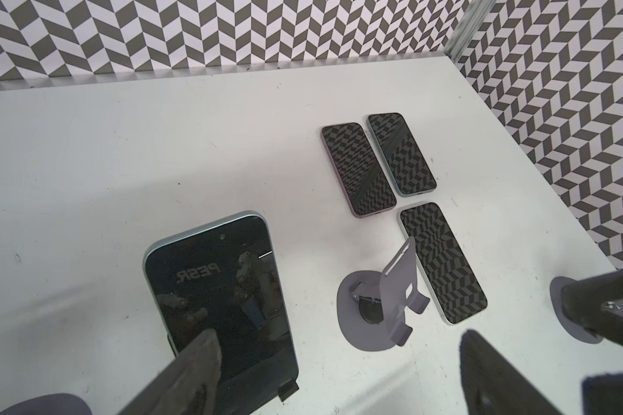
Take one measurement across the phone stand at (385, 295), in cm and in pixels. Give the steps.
Actual size ~ 9.2 cm
Edges: (337, 308), (417, 288)
Size in the image = sqrt((417 - 337)**2 + (308 - 288)**2) = 82 px
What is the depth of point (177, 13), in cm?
40.9
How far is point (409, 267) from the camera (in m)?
0.281
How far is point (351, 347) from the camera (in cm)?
31.5
